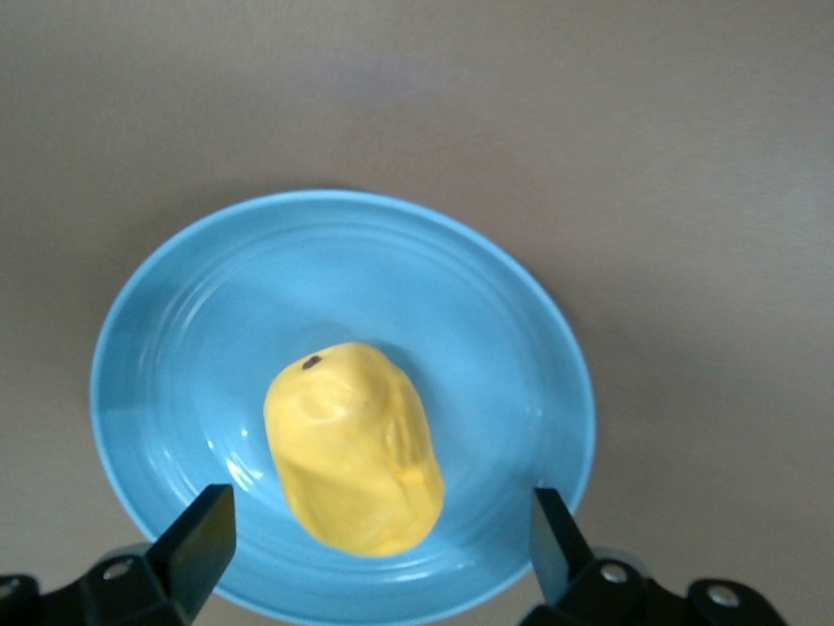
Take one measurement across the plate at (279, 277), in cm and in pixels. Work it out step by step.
Real span ≈ 19.4 cm
Edge pixels: (91, 408), (592, 408)
Span in the image = 592 - 91 = 501 px
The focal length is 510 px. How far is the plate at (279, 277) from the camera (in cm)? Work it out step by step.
Depth = focal length × real span / span in the image = 510 × 19.4 / 501 = 19.7 cm
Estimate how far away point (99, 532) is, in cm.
24.5
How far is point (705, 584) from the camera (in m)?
0.10
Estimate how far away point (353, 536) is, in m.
0.18
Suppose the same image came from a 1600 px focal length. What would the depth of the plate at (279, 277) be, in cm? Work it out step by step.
Depth = focal length × real span / span in the image = 1600 × 19.4 / 501 = 62.0 cm
